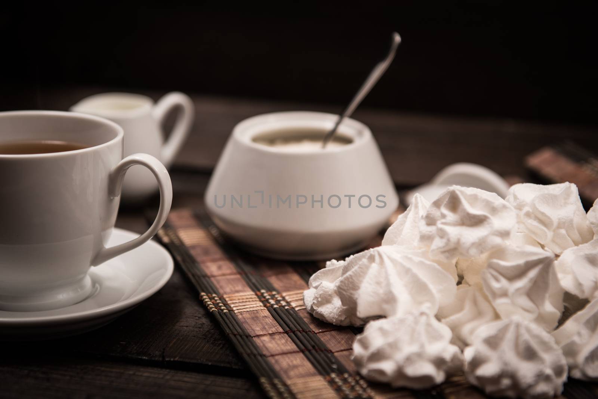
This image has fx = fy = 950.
> Depth of the metal spoon at pixel column 366, row 86 minus depth of the cup handle at pixel column 116, row 192? Roughly is fine. Tell me briefly.
86 mm behind.
> What's the 3D distance the metal spoon at pixel column 366, row 86 to the cup handle at pixel column 116, row 192? Roughly is fine. Tell me briefly.
Approximately 160 mm.
> Straight-line distance, the surface at column 351, row 268 to the surface at column 76, row 239? Roughly is fine. Tell me briefly.
Best guess: 124 mm.
> How long would a straight line from the surface at column 7, row 246 to the surface at column 443, row 258 be? Roughly is fine. Tell me briefly.
Around 191 mm, point to point.
> Under 790 mm from the camera, the surface at column 76, row 239? Write 1 for yes and 0 for no.
1
> Compute the depth of the surface at column 7, row 246 in camera coordinates. Roughly is fine. Tell me briefly.
417 mm, roughly.
> Depth reading at the surface at column 351, row 268? Roughly is fine. Tell me briefly.
Somewhere near 429 mm.
> What's the range from the camera to the surface at column 443, row 258? Roughly is fine. Tell me briefly.
Estimated at 413 mm.
